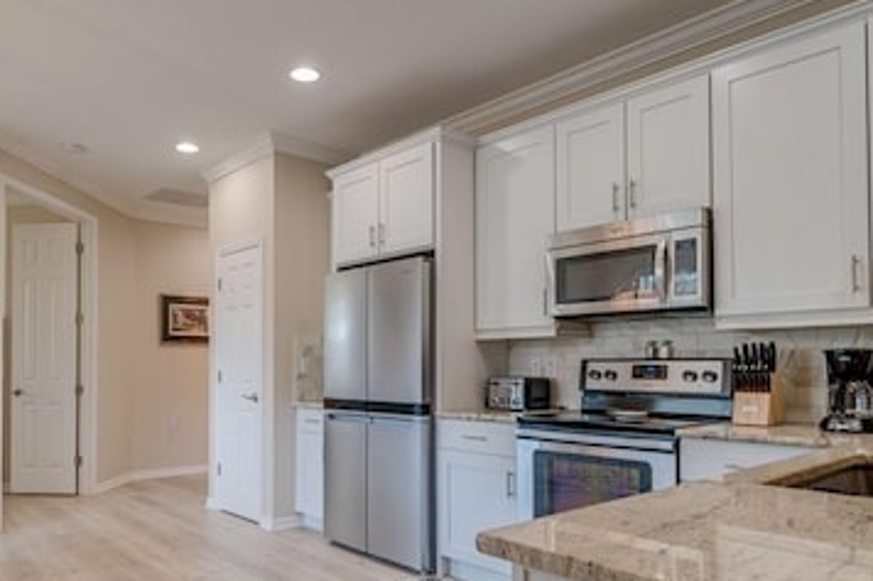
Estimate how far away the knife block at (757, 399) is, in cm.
264.6
